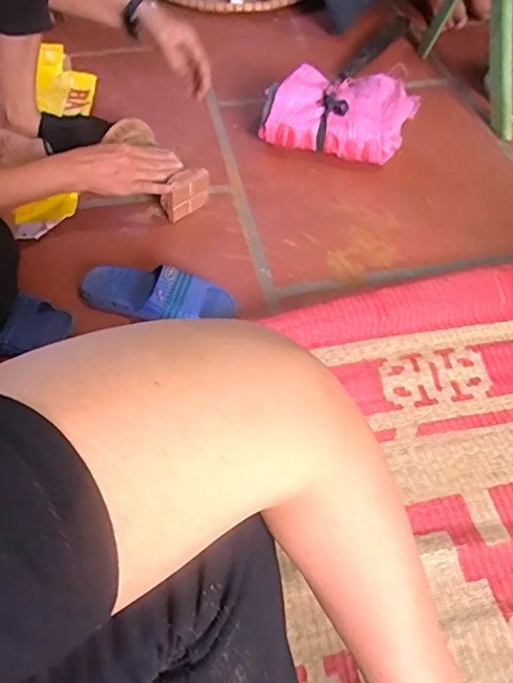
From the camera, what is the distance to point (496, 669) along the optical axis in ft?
1.661

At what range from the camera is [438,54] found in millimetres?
1222

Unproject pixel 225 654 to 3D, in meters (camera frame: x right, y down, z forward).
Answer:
(-0.014, 0.147, 0.250)

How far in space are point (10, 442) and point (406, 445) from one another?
573mm

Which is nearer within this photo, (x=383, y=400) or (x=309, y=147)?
(x=383, y=400)

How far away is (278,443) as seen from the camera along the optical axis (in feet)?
0.661

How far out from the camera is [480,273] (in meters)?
0.776

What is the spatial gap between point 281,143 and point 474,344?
0.483 metres

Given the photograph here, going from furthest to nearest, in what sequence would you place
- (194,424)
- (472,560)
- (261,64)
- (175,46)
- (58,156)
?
(261,64) > (175,46) > (58,156) > (472,560) > (194,424)

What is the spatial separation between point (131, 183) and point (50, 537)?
0.743 m

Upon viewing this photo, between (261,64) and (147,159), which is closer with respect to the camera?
(147,159)

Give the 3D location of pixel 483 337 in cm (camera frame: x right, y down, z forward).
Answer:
(30.8, -0.5, 74.3)

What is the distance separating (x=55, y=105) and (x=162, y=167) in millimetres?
355

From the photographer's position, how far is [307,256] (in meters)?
0.849

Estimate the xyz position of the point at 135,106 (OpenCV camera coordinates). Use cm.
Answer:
(-23.6, -45.5, 108.0)

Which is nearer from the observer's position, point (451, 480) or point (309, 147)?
point (451, 480)

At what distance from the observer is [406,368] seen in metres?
0.710

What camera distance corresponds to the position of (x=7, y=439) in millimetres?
142

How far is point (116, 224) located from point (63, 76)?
41.4 centimetres

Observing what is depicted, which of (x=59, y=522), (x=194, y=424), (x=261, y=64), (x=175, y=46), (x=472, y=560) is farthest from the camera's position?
(x=261, y=64)

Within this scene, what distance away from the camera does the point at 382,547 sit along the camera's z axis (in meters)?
0.247

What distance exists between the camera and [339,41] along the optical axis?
123.5 centimetres

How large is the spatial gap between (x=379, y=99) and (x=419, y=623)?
2.768ft
